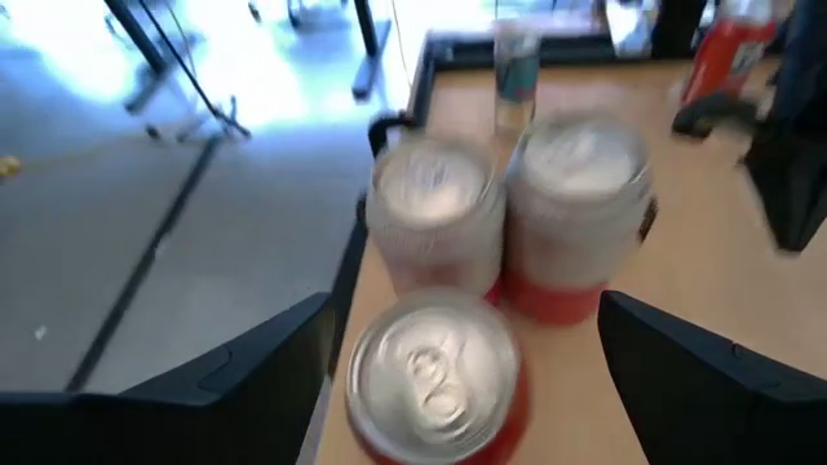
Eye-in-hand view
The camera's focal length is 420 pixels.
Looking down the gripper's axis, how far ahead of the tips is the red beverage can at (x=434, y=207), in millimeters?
69mm.
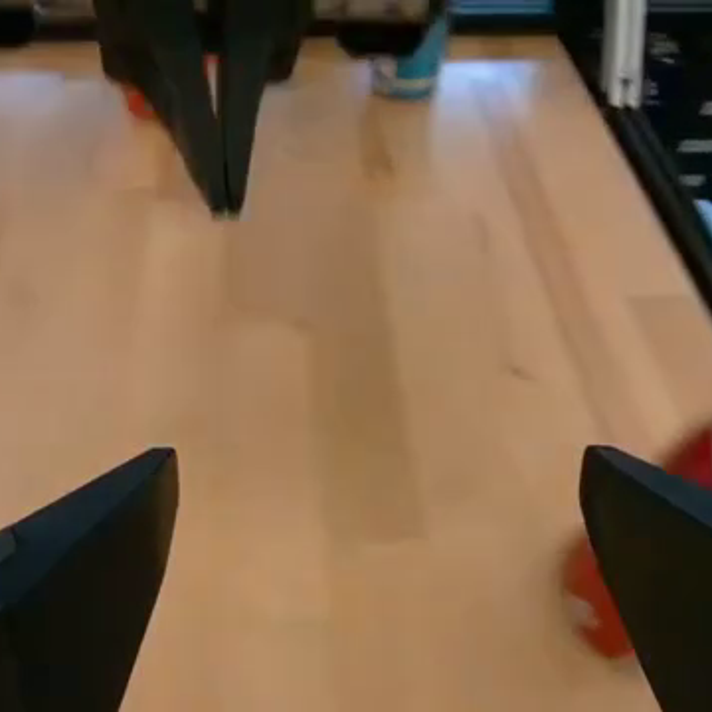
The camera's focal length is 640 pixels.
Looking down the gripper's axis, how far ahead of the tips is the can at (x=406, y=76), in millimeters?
418mm.
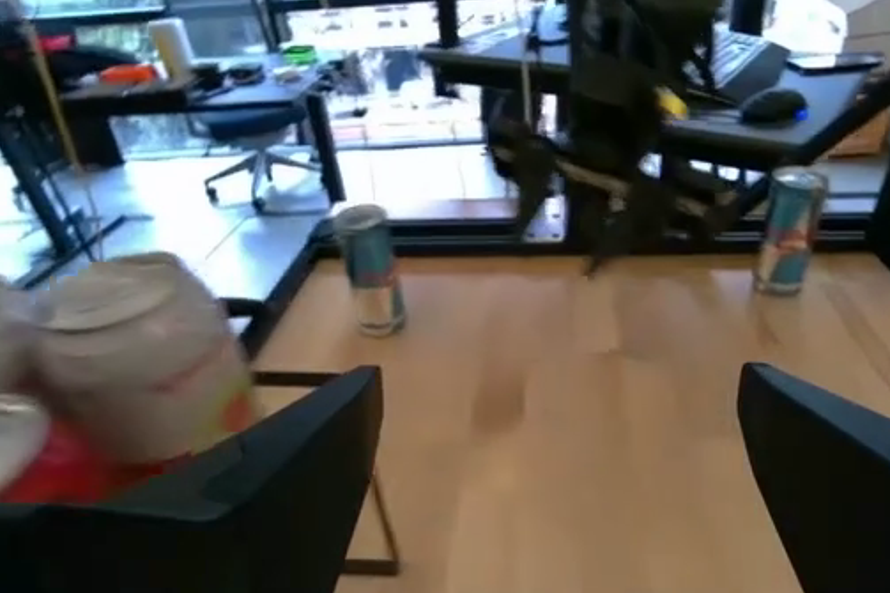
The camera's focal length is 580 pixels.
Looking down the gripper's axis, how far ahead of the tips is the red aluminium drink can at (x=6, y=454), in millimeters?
30mm.
